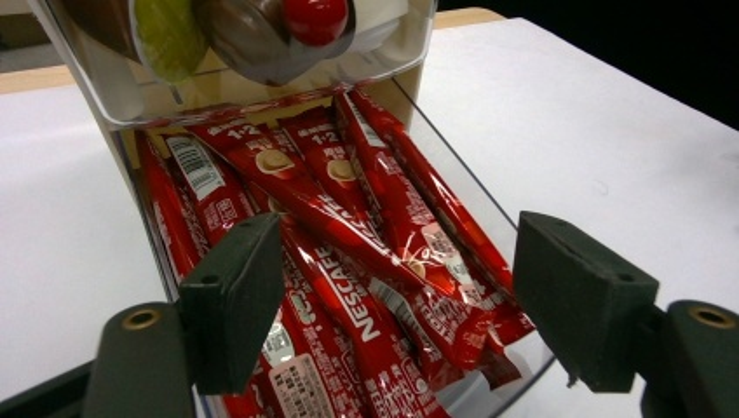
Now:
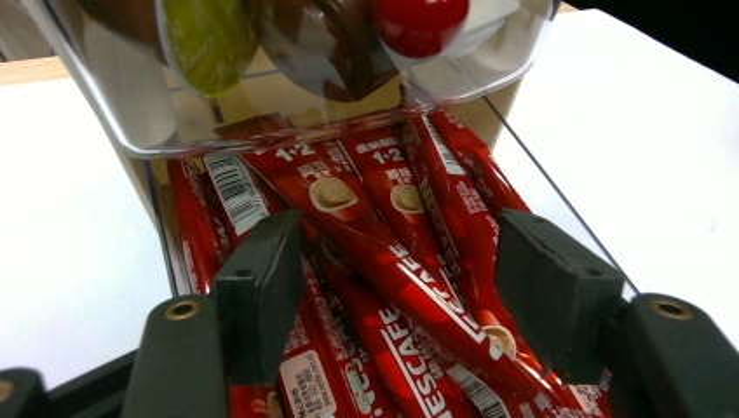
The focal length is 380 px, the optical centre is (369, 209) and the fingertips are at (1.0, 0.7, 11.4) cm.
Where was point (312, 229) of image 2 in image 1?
[260, 189]
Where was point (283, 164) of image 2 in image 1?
[233, 141]
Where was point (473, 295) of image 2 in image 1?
[393, 236]
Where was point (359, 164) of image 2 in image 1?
[301, 145]
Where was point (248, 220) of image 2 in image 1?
[206, 188]
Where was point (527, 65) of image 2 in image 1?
[423, 55]
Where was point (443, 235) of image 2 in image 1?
[369, 195]
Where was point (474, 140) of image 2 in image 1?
[393, 120]
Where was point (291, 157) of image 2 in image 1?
[241, 136]
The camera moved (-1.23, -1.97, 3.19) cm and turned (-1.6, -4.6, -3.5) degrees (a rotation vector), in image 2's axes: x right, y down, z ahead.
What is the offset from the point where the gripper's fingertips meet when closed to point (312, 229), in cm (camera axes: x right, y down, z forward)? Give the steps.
Match in image 1: (260, 189)
Lens distortion: small
Without the rotation = (260, 189) rotated by (1.6, 4.6, 3.5) degrees = (294, 173)
Disparity in y = 173 − 229 = -56 px
Pixels from centre = 173 − 209 = -36 px
Depth = (focal length × move down − pixels from centre × move ahead) ÷ disparity = (380 × (-1.97) − (-36) × 3.19) ÷ (-56) = (-748.6 − (-114.84)) ÷ (-56) = -633.76 ÷ (-56) = 11.3 cm
Right of the camera = (x − centre x) × depth ÷ focal length = (312 − 369) × 11.3 ÷ 380 = -1.7 cm
Down from the camera = (y − centre y) × depth ÷ focal length = (229 − 209) × 11.3 ÷ 380 = 0.6 cm
Offset = (right, down, depth) − fingertips = (-1.7, 0.6, 11.3) − (1.0, 0.7, 11.4) = (-2.7, -0.1, -0.1) cm
Would closing now pinch that exact spot? maybe
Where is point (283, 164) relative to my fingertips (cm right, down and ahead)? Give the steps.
Match in image 1: (233, 141)
Lens distortion: small
Without the rotation = (233, 141) rotated by (1.6, 4.6, 3.5) degrees = (270, 125)
Disparity in y = 125 − 164 = -39 px
Pixels from centre = 125 − 209 = -84 px
Depth = (focal length × move down − pixels from centre × move ahead) ÷ disparity = (380 × (-1.97) − (-84) × 3.19) ÷ (-39) = (-748.6 − (-267.96)) ÷ (-39) = -480.64 ÷ (-39) = 12.3 cm
Right of the camera = (x − centre x) × depth ÷ focal length = (283 − 369) × 12.3 ÷ 380 = -2.8 cm
Down from the camera = (y − centre y) × depth ÷ focal length = (164 − 209) × 12.3 ÷ 380 = -1.5 cm
Offset = (right, down, depth) − fingertips = (-2.8, -1.5, 12.3) − (1.0, 0.7, 11.4) = (-3.8, -2.2, 0.9) cm
Would closing now pinch that exact spot? no
